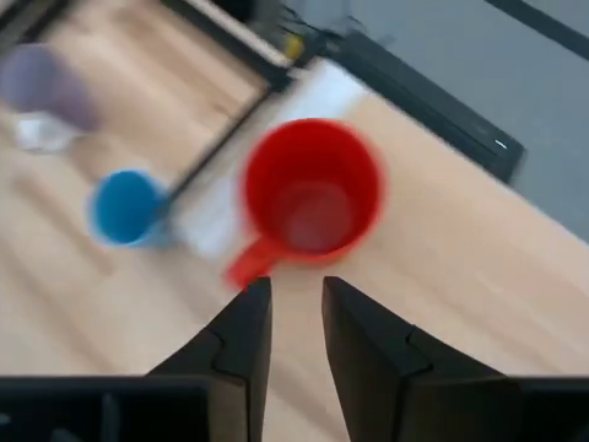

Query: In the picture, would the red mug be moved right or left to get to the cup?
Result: left
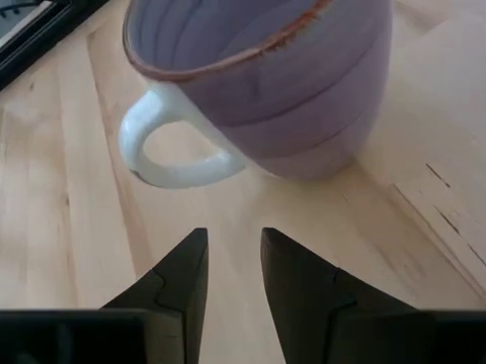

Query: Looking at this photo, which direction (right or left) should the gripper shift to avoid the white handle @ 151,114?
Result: right
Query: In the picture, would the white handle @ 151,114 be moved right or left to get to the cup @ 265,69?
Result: right
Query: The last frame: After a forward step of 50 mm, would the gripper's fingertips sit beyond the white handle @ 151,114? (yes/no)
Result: yes
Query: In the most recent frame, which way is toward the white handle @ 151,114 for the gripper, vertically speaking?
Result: up
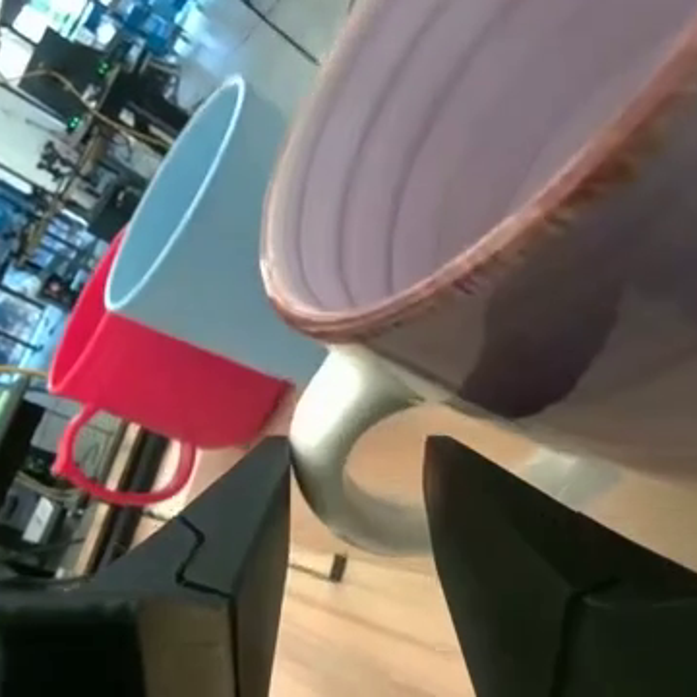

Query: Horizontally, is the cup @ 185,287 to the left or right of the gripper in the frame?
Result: left
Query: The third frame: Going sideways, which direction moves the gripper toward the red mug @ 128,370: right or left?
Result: left
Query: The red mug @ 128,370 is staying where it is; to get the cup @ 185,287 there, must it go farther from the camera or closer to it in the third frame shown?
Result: farther
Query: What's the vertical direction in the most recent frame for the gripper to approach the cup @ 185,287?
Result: up
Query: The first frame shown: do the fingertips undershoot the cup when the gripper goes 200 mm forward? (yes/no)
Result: yes
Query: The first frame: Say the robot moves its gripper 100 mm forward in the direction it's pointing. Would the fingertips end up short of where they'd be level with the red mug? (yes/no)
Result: yes
